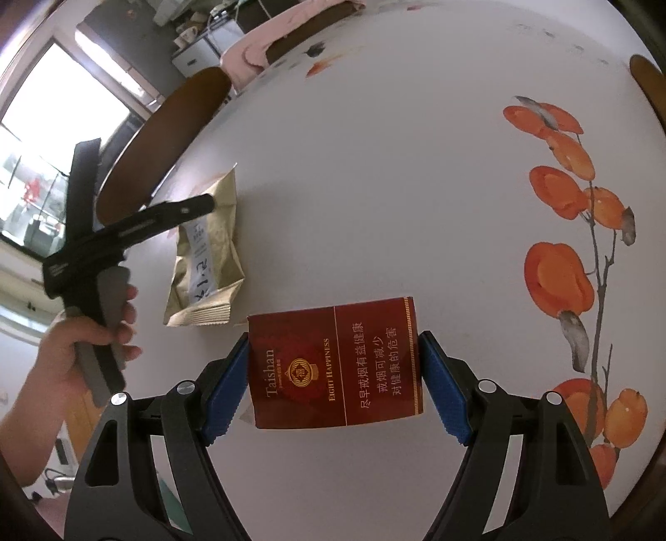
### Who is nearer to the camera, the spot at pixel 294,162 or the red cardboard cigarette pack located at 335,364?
red cardboard cigarette pack located at 335,364

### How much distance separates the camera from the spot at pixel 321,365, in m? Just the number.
0.099

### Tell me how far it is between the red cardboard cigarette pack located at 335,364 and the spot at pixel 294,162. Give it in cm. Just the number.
21.5

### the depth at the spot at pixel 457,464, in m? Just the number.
0.113

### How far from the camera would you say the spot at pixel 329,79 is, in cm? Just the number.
29.3

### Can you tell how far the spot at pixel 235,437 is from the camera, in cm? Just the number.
16.8

